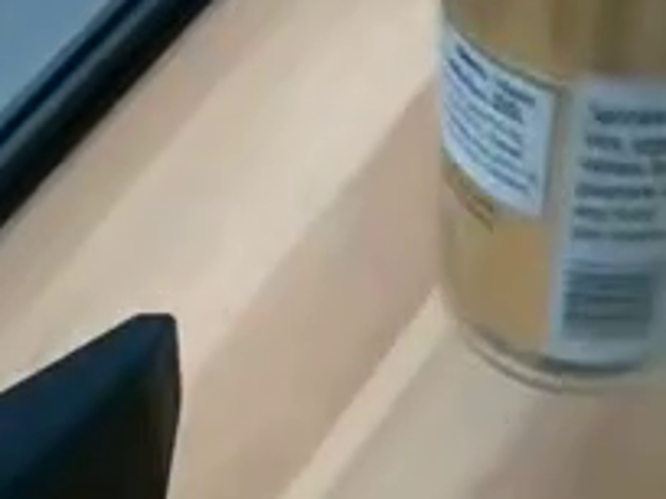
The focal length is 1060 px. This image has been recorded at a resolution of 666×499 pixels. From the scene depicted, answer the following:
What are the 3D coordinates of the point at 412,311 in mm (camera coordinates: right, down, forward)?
(24, 18, 319)

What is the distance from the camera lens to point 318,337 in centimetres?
32.3

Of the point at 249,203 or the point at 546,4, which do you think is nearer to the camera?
the point at 546,4

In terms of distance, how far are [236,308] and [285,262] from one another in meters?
0.021

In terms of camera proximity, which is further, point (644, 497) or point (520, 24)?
point (644, 497)

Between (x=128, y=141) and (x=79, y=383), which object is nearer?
(x=79, y=383)

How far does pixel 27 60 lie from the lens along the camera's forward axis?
1.630 m

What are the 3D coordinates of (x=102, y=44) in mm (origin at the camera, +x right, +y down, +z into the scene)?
(-84, -76, 386)

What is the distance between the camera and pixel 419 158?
347mm

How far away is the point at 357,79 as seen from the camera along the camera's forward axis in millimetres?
370

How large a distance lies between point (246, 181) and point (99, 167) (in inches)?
2.23

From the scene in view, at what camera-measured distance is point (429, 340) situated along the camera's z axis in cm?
31.3

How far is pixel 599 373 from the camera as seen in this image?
0.679 feet

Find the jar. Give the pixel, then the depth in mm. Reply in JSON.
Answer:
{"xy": [631, 47], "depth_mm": 139}

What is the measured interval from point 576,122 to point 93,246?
239 millimetres

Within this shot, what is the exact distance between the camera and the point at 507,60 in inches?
5.92

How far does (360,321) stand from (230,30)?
0.137 m

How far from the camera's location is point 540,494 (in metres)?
0.283
